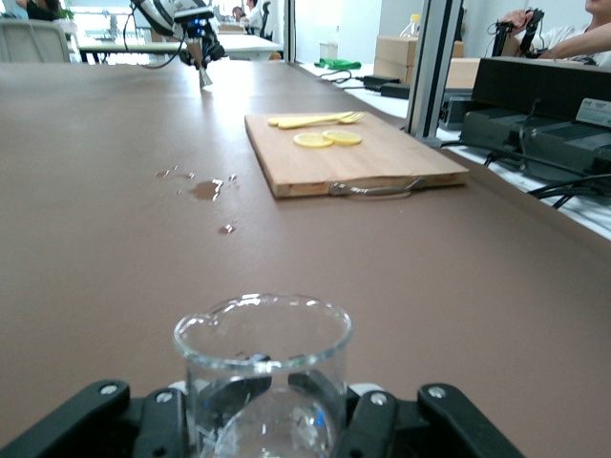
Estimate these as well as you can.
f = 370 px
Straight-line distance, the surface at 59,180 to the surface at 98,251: 0.190 m.
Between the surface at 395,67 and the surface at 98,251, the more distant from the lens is the surface at 395,67.
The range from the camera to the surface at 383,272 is 0.290 m.
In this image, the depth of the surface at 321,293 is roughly 0.266 m.
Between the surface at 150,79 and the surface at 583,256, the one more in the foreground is the surface at 583,256.
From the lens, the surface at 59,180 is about 0.433 m away.
